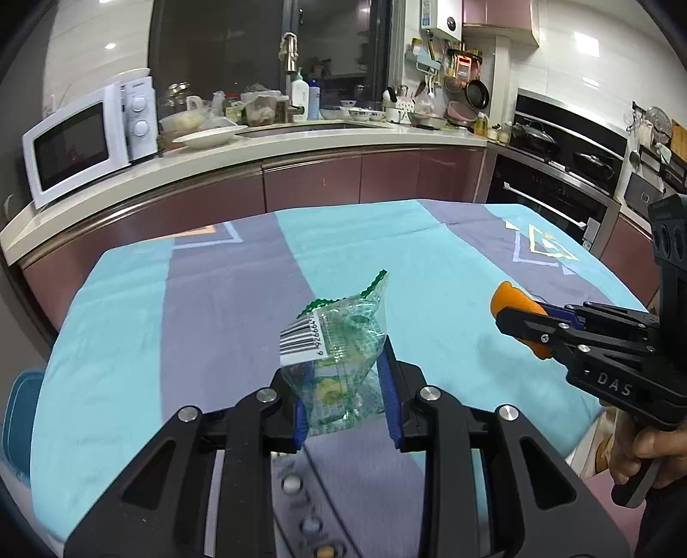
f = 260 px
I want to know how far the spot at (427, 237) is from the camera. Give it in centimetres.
Around 39.6 centimetres.
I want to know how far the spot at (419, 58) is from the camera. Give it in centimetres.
Around 129.1 centimetres.
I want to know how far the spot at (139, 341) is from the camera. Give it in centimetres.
Around 21.4 centimetres.
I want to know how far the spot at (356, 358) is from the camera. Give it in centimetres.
Around 10.4 centimetres.
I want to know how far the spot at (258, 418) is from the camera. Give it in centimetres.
Around 7.0 centimetres.
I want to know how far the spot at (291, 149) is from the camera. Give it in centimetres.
Around 66.7 centimetres.
